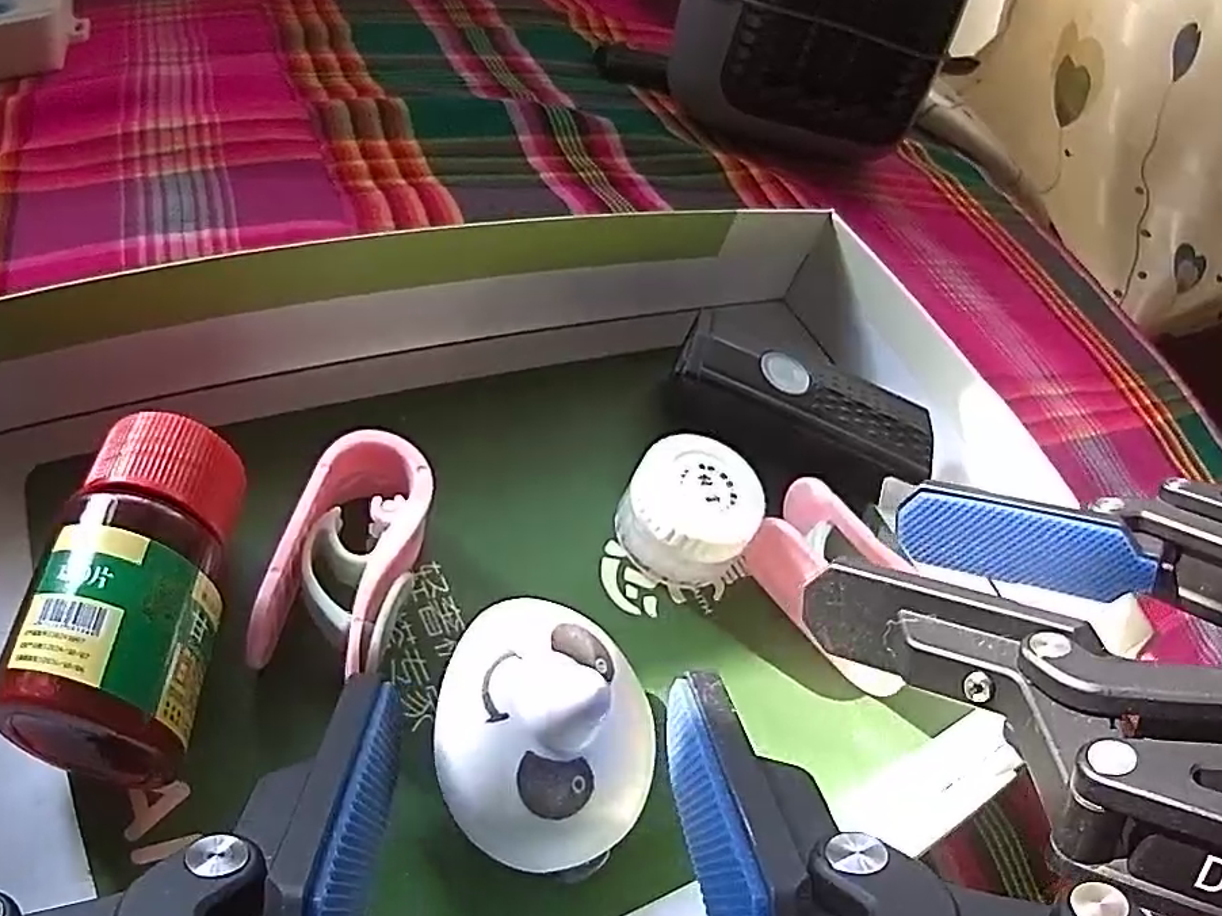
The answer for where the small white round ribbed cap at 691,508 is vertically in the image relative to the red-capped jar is up.
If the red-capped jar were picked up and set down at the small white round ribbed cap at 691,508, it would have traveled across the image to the right.
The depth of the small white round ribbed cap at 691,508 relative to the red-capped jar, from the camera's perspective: farther.
